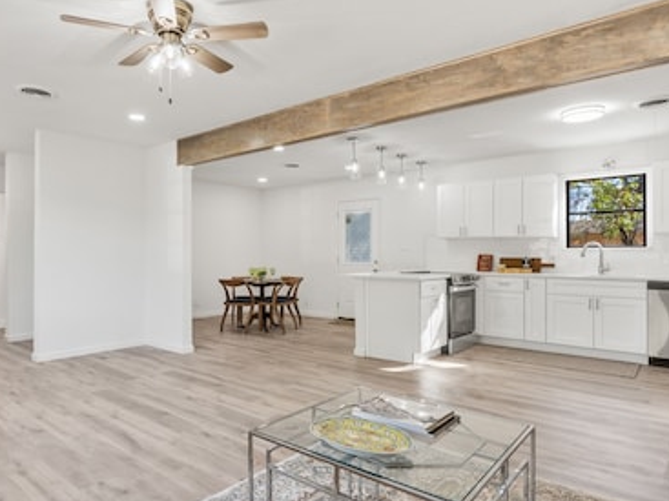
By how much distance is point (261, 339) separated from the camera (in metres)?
6.53

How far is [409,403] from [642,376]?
3925 millimetres

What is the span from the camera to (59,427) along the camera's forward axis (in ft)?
9.89

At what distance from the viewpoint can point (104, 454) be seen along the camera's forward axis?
264cm

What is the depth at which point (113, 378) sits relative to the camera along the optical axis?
428 centimetres

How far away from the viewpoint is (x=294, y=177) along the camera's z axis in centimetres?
858

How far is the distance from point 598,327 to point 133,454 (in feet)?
17.2

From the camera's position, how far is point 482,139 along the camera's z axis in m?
5.90

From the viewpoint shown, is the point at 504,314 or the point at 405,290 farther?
the point at 504,314

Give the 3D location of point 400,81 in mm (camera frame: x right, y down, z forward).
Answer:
(474, -1307, 3754)

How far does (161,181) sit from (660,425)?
17.7 ft

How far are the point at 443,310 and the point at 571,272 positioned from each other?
194cm

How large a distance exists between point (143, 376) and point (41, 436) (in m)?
1.52

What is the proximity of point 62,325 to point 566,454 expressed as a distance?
497 centimetres

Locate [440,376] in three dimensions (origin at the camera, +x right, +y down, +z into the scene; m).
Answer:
(0.99, 1.24, 4.78)

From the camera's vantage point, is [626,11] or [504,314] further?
[504,314]

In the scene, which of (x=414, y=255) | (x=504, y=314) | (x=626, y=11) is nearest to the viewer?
(x=626, y=11)

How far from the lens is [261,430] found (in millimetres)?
1791

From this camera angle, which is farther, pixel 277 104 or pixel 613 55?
pixel 277 104

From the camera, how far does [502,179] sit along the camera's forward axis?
6.80m

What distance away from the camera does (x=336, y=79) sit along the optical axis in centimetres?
377

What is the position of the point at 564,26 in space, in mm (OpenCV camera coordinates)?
(1342, -1341, 3056)

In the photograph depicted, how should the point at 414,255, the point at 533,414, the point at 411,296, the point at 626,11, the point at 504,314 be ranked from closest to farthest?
1. the point at 626,11
2. the point at 533,414
3. the point at 411,296
4. the point at 504,314
5. the point at 414,255
